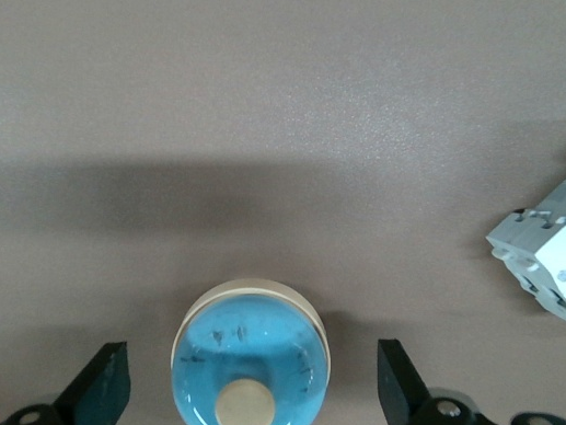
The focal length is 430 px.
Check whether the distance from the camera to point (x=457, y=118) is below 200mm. yep
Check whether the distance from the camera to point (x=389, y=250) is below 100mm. nope
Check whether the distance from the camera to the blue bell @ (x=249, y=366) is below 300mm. yep
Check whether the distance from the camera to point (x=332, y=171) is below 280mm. yep
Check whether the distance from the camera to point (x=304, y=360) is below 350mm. yep
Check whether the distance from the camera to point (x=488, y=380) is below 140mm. nope
